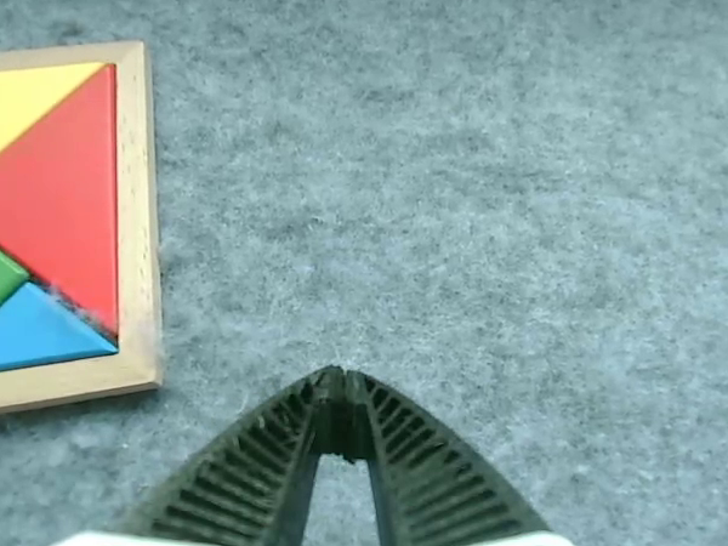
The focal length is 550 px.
Query: Pixel x=130, y=465 and pixel x=701, y=280: which one is nearer to the camera?
A. pixel x=130, y=465
B. pixel x=701, y=280
Result: A
Query: Checking: how far is pixel x=670, y=432 from my camera right now?
A. 0.086 m
B. 0.156 m
Result: B
Query: In this picture, how far from the camera is pixel x=234, y=28?
A. 0.504 m
B. 0.209 m
C. 0.324 m
D. 0.134 m
Result: B
Query: Please give distance of pixel x=445, y=405 from pixel x=149, y=483.
A. 0.173 m
B. 0.082 m
Result: B
